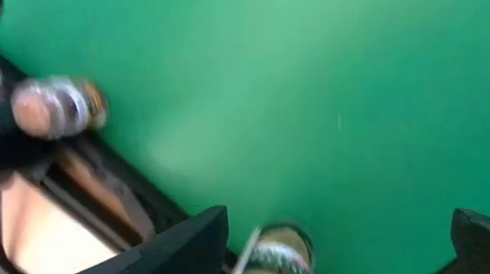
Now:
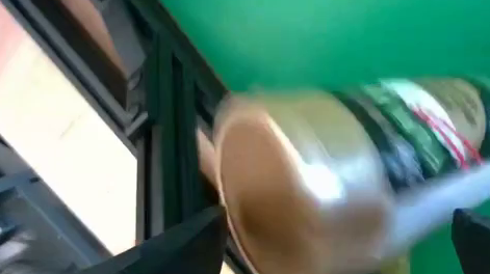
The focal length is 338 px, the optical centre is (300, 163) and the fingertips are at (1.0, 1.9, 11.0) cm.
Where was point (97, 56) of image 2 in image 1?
[115, 221]
